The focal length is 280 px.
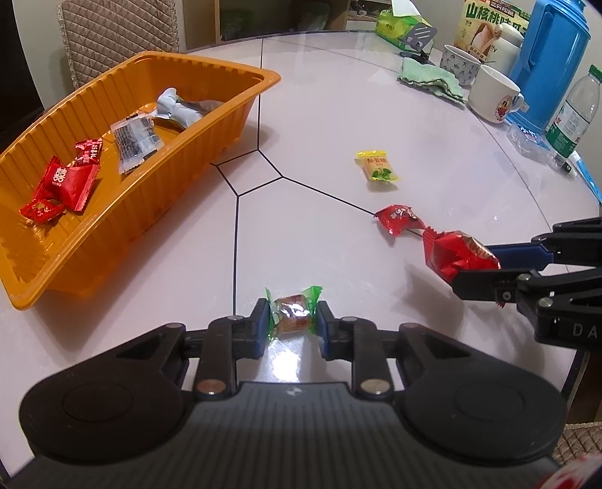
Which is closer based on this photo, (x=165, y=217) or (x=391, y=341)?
(x=391, y=341)

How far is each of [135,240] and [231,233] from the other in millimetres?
79

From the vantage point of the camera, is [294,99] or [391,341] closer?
[391,341]

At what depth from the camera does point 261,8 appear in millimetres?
1020

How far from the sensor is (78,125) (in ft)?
0.740

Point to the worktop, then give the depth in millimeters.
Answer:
(320, 124), 295 millimeters

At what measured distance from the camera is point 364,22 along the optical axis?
98.6 cm

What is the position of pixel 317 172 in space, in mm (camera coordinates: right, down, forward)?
(21, -60, 252)

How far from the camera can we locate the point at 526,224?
24.9cm

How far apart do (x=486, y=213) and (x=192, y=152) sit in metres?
0.289

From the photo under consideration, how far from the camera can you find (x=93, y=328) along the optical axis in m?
0.155

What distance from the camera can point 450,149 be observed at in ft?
0.990

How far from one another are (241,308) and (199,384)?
11.9cm

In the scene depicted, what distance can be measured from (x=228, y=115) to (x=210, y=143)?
2.7 cm

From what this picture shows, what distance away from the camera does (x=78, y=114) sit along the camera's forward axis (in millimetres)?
221

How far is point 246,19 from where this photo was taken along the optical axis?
103.3cm

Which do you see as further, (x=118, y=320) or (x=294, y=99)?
(x=294, y=99)

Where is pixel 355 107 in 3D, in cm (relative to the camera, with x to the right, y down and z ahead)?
(7.9, -16.9, 32.8)
